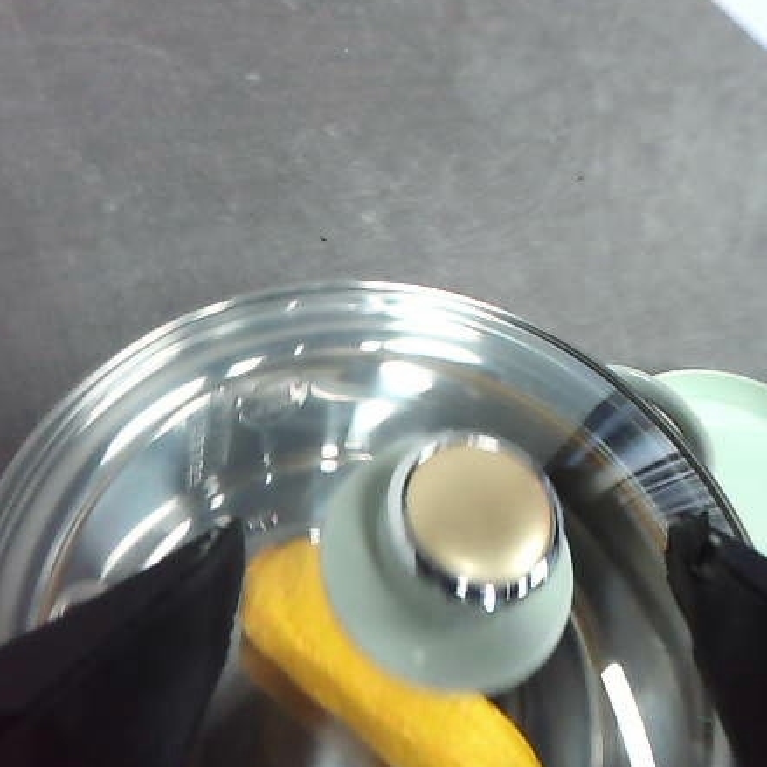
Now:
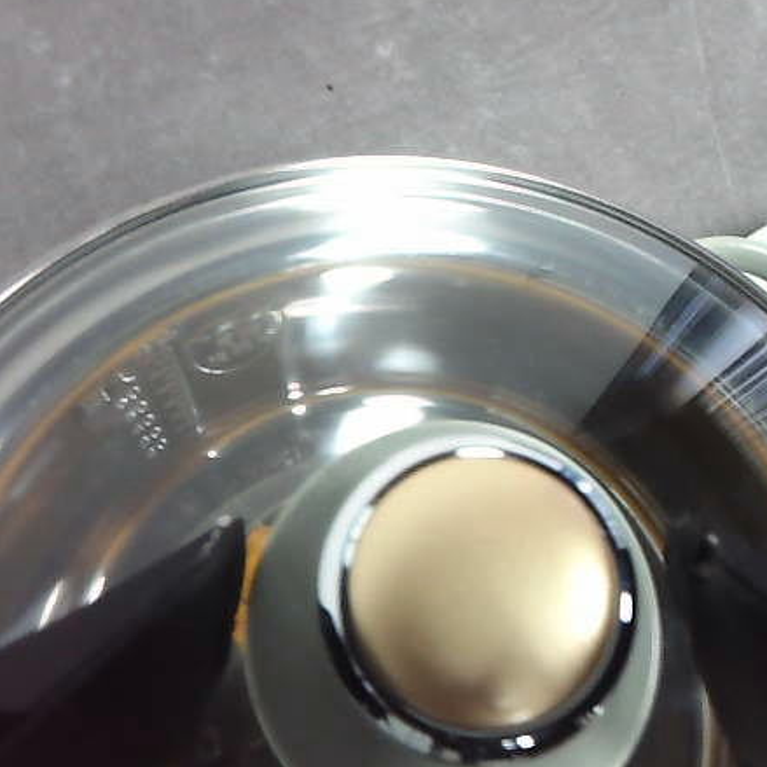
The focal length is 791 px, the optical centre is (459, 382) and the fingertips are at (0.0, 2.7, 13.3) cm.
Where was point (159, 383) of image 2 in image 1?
[216, 427]
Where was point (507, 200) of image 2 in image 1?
[475, 322]
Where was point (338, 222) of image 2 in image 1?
[361, 327]
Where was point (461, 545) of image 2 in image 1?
[466, 490]
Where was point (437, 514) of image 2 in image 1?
[453, 474]
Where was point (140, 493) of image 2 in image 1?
[195, 505]
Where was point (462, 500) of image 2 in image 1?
[467, 469]
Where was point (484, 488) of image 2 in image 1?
[480, 464]
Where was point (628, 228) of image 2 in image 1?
[559, 350]
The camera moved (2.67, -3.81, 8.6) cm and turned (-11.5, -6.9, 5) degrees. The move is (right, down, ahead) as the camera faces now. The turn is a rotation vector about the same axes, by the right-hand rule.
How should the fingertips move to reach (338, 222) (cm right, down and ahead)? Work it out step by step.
Same point in image 1: (361, 327)
Lens distortion: small
Corrected for the turn = (361, 327) rotated by (11.5, 6.9, -5) degrees = (444, 169)
Shift in x = 444 - 338 = 106 px
Pixels from centre = 444 - 459 = -15 px
Depth = (focal length * move right - pixels from centre * move ahead) / shift = (791 * 2.67 - (-15) * 8.6) / 106 = (2111.97 - (-129)) / 106 = 2240.97 / 106 = 21.1 cm
Right of the camera = (x - centre x) * depth / focal length = (338 - 459) * 21.1 / 791 = -3.2 cm
Down from the camera = (y - centre y) * depth / focal length = (222 - 382) * 21.1 / 791 = -4.3 cm
From the fingertips = (right, down, depth) - fingertips = (-3.2, -4.3, 21.1) - (0.0, 2.7, 13.3) = (-3.2, -7.0, 7.8) cm
Between the fingers? no
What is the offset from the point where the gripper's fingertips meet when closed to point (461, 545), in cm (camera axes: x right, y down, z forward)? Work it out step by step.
Same point in image 1: (466, 490)
Lens distortion: small
Corrected for the turn = (466, 490) rotated by (11.5, 6.9, -5) degrees = (564, 326)
Shift in y = 326 - 545 = -219 px
Pixels from centre = 326 - 382 = -56 px
Depth = (focal length * move down - pixels from centre * move ahead) / shift = (791 * (-3.81) - (-56) * 8.6) / (-219) = (-3013.71 - (-481.6)) / (-219) = -2532.11 / (-219) = 11.6 cm
Right of the camera = (x - centre x) * depth / focal length = (461 - 459) * 11.6 / 791 = 0.0 cm
Down from the camera = (y - centre y) * depth / focal length = (545 - 382) * 11.6 / 791 = 2.4 cm
From the fingertips = (right, down, depth) - fingertips = (0.0, 2.4, 11.6) - (0.0, 2.7, 13.3) = (0.0, -0.3, -1.7) cm
Between the fingers? yes
